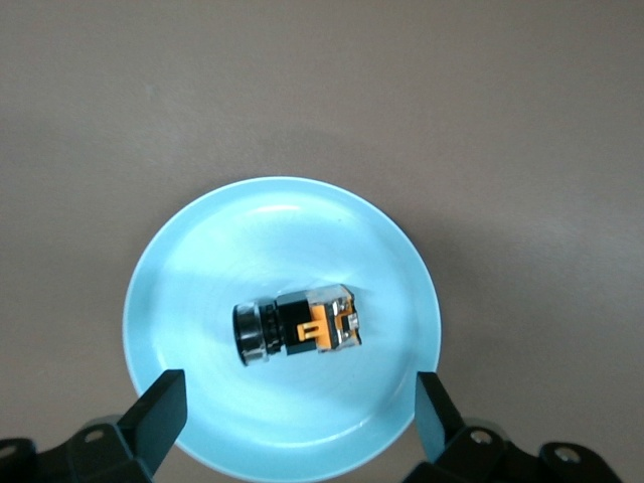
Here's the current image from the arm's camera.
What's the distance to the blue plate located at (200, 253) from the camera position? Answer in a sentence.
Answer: Relative to the camera, the blue plate located at (200, 253) sits at a depth of 22.9 centimetres.
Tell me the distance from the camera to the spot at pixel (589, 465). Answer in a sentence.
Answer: From the viewpoint of this photo, the spot at pixel (589, 465) is 9.2 centimetres away.
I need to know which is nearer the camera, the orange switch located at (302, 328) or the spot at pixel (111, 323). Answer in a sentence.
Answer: Of the orange switch located at (302, 328) and the spot at pixel (111, 323), the camera is closer to the orange switch located at (302, 328).
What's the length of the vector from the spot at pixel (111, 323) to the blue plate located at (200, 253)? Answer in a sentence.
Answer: Between the spot at pixel (111, 323) and the blue plate located at (200, 253), the distance is 7.6 centimetres.
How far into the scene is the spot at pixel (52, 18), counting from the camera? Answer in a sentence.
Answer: Measured from the camera, the spot at pixel (52, 18) is 22.2 centimetres away.
